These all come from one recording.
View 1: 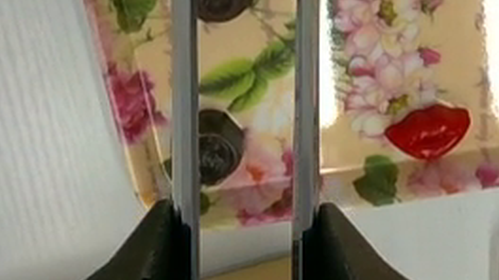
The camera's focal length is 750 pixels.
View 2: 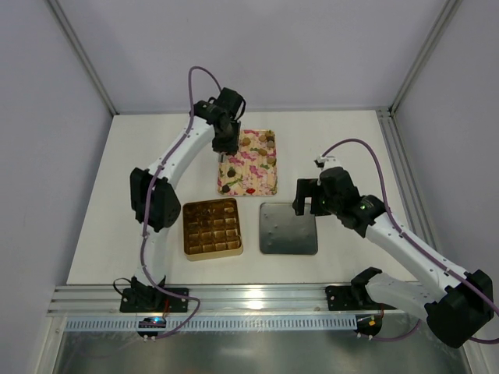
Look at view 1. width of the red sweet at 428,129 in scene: 19 mm
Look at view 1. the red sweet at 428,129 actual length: 30 mm
